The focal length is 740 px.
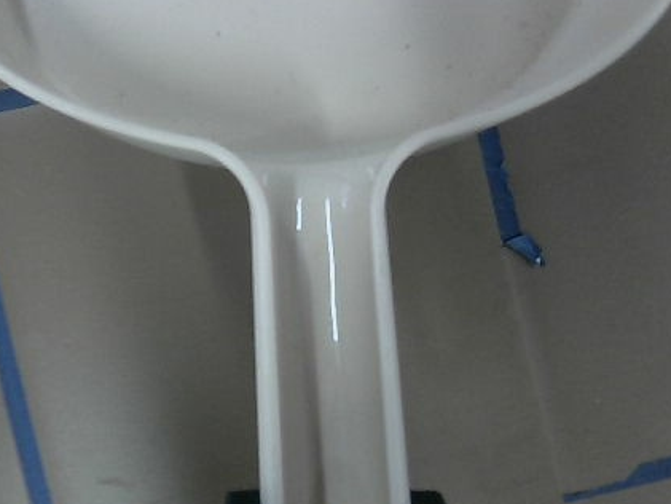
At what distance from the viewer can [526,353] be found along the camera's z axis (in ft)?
1.172

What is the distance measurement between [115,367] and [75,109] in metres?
0.190

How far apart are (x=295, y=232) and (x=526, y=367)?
222 millimetres

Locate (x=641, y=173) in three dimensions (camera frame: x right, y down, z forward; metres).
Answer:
(0.145, -0.037, 0.366)

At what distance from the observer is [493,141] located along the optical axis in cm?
35.9

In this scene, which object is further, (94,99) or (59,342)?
(59,342)

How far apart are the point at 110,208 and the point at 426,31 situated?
177 millimetres

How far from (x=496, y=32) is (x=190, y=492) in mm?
239

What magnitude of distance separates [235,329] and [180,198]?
2.62 inches

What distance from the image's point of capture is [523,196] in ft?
1.180

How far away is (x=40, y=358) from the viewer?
0.335m

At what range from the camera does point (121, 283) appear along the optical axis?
1.114 ft

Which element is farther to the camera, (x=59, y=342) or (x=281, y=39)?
(x=59, y=342)

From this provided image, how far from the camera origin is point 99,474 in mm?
335

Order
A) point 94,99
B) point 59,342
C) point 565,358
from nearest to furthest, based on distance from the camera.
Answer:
point 94,99 → point 59,342 → point 565,358

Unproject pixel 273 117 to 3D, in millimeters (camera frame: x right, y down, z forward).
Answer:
(-19, -41, 228)

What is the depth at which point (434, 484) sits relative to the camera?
350 mm

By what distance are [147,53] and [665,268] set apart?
26.5 cm

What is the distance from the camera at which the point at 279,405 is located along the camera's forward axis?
0.155 metres

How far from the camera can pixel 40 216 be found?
337 millimetres

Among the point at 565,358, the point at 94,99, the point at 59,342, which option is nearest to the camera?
the point at 94,99

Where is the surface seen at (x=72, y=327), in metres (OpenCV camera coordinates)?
(-0.123, 0.035, 0.337)

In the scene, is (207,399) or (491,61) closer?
(491,61)
